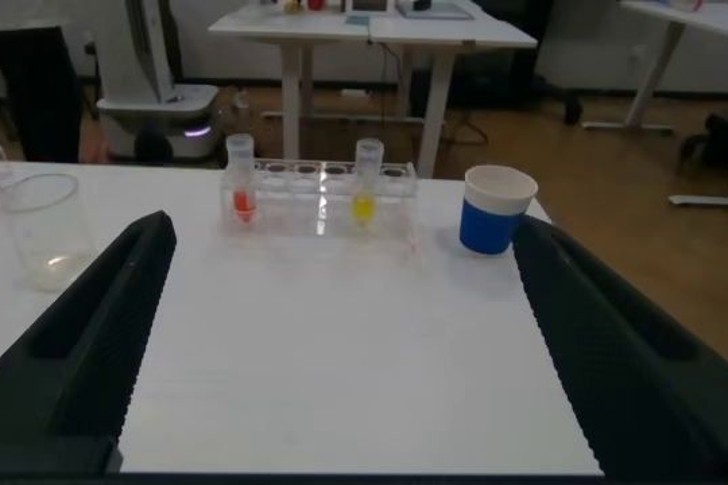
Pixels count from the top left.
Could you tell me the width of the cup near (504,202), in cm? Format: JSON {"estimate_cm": 6}
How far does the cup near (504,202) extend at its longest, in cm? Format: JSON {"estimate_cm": 11}
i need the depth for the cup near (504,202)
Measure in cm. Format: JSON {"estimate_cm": 47}
